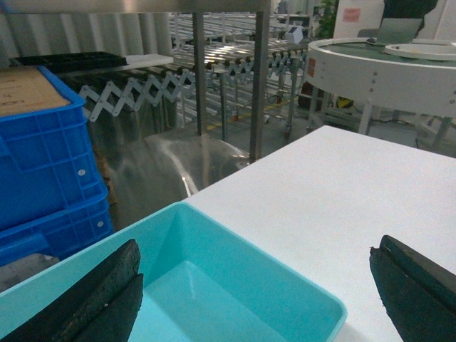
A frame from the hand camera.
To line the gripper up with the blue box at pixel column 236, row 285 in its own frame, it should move 5 mm left and 224 mm down.
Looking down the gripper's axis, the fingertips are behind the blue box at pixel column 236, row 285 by 163 mm.
